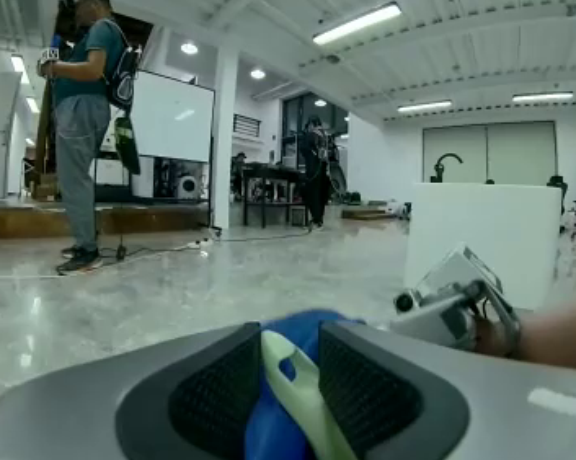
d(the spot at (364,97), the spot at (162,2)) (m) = 4.45
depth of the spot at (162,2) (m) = 2.05
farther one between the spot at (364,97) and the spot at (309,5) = spot at (364,97)
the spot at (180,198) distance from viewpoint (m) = 3.29
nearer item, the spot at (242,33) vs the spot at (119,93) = spot at (119,93)
